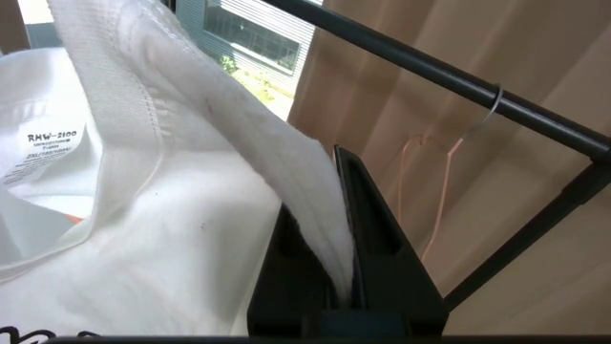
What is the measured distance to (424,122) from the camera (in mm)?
598

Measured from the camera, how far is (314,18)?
0.458m

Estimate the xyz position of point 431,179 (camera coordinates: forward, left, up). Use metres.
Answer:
(0.643, -0.268, -0.013)

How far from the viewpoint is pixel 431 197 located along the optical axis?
0.659 m

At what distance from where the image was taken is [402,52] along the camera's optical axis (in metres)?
0.422

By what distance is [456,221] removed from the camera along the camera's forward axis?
0.654 metres

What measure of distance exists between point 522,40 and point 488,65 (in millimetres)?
57

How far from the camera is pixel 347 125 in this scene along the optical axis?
67.8 cm

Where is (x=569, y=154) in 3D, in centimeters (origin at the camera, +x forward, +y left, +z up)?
(50.5, -44.2, 3.1)

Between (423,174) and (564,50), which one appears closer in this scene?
(564,50)

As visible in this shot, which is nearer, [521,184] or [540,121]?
[540,121]

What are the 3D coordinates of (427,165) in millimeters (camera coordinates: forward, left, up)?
(635, -255, 15)

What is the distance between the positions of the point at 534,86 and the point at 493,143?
0.111 metres

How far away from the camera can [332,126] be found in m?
0.693

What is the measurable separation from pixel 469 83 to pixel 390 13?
23.5 centimetres

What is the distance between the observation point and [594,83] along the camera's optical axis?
0.456m

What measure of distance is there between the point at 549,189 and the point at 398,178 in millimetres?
267

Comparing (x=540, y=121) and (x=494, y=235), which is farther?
(x=494, y=235)

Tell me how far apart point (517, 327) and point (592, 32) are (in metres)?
0.622

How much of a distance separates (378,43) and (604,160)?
0.310 m

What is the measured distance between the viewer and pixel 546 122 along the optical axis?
0.381 metres
